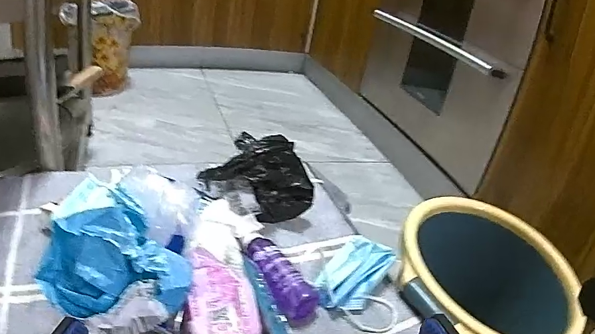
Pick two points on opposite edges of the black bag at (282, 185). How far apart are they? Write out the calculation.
Actual size ≈ 10.3 cm
Endpoints: (235, 155), (312, 204)
Apparent size = √((312 - 235)² + (204 - 155)²) = 91 px
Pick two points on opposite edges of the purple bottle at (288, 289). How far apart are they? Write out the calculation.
Actual size ≈ 9.7 cm
Endpoints: (250, 240), (312, 319)
Apparent size = √((312 - 250)² + (319 - 240)²) = 100 px
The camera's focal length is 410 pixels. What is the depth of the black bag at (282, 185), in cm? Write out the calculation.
Depth = focal length · actual size / apparent size = 410 · 10.3 / 91 = 46.4 cm
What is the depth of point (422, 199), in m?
1.001
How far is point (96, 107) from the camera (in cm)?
119.1
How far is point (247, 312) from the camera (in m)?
0.286
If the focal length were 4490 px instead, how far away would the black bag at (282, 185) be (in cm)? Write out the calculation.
Depth = focal length · actual size / apparent size = 4490 · 10.3 / 91 = 508.2 cm
